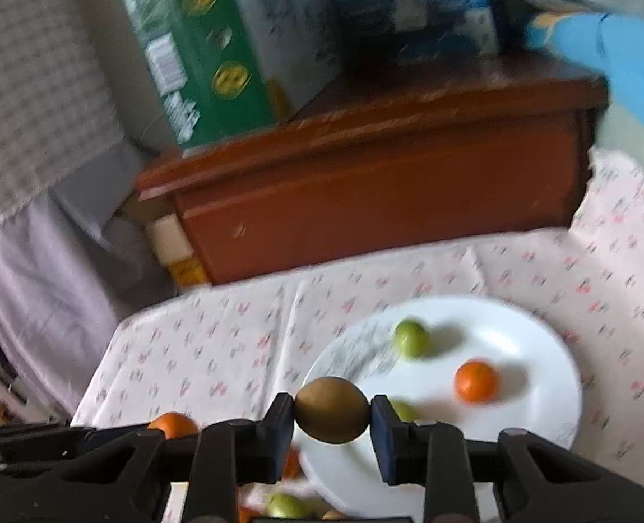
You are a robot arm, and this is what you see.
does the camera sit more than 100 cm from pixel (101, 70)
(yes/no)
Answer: No
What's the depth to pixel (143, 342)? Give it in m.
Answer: Pixel (143, 342) sits 0.465 m from the camera.
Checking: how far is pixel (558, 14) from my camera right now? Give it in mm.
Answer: Pixel (558, 14) has a depth from the camera of 388 mm.
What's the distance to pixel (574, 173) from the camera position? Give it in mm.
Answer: Pixel (574, 173) appears at a camera distance of 369 mm.
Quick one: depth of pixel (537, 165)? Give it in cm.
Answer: From the lens, pixel (537, 165) is about 37.2 cm away.
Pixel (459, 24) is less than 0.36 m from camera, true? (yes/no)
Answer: No
